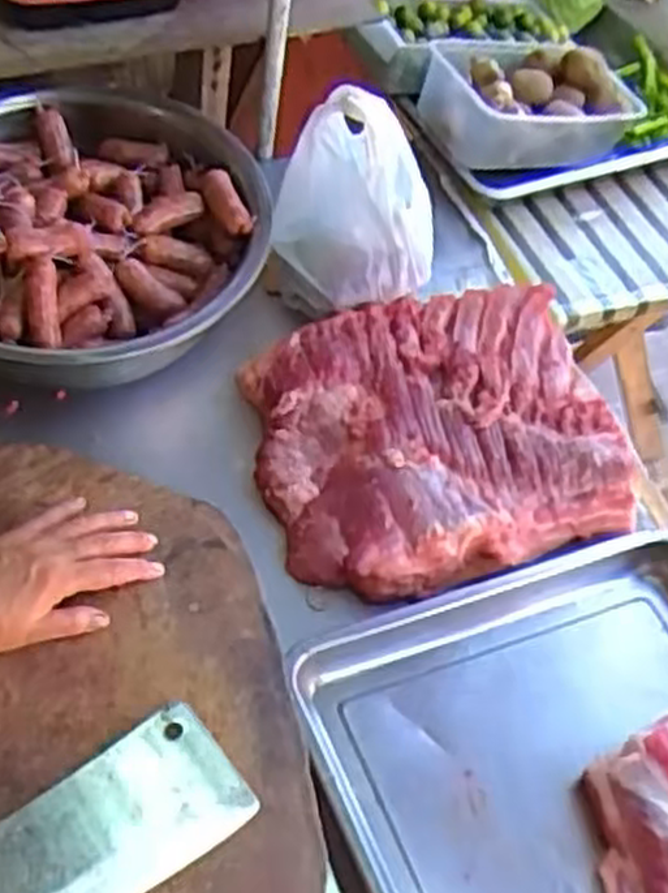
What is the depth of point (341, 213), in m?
0.88
